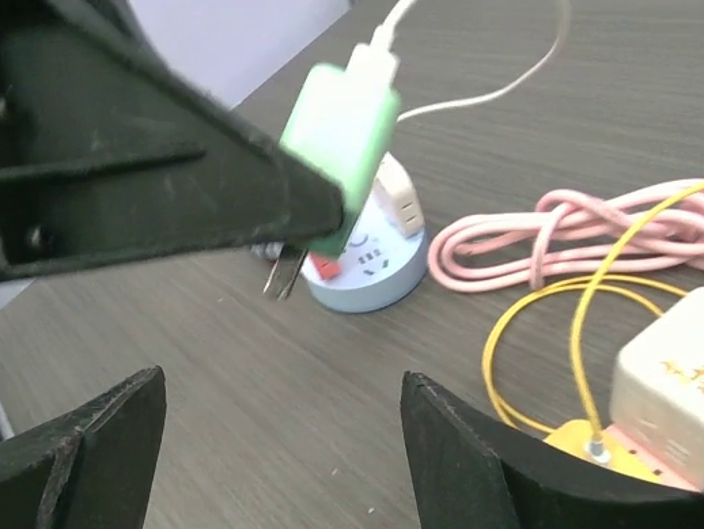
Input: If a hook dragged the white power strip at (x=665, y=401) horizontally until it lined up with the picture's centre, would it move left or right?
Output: left
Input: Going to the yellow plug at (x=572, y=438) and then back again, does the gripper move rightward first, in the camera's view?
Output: yes
